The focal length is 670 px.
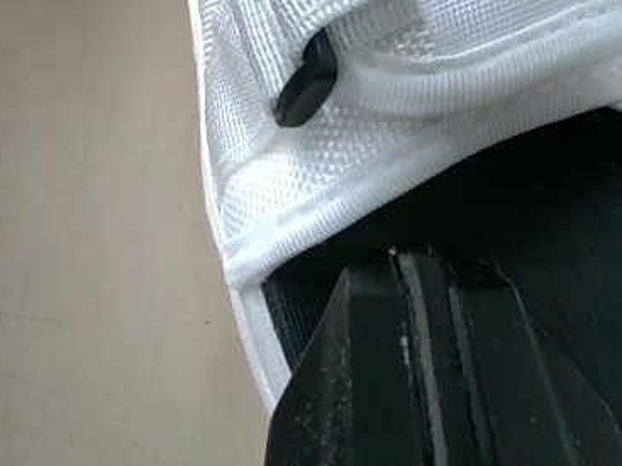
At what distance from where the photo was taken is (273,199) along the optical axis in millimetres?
95

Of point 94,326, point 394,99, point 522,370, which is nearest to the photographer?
point 522,370

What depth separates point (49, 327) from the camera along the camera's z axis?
4.27 inches

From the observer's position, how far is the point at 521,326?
0.07 meters

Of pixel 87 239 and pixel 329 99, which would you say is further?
pixel 87 239

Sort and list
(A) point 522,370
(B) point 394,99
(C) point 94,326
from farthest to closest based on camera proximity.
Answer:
(C) point 94,326
(B) point 394,99
(A) point 522,370

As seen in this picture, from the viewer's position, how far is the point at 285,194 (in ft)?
0.30

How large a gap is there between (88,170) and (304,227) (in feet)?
0.18

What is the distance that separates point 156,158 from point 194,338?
3.9cm

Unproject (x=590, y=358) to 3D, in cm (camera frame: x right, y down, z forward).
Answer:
(3.9, 1.8, 9.1)

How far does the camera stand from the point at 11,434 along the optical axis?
99 millimetres

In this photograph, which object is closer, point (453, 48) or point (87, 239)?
point (453, 48)

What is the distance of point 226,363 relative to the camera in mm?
104

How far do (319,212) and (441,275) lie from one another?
2.1cm

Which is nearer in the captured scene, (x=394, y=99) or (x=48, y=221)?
(x=394, y=99)

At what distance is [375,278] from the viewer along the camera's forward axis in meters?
0.07

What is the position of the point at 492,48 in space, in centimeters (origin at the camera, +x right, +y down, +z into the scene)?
(2.2, -2.3, 8.0)

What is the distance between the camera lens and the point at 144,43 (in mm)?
148

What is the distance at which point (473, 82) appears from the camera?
0.266 ft

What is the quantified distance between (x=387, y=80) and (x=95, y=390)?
0.06 meters

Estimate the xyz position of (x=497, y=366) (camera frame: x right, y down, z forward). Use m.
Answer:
(0.017, 0.012, 0.061)

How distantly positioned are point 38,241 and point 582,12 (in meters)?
0.09

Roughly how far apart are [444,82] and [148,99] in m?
0.08
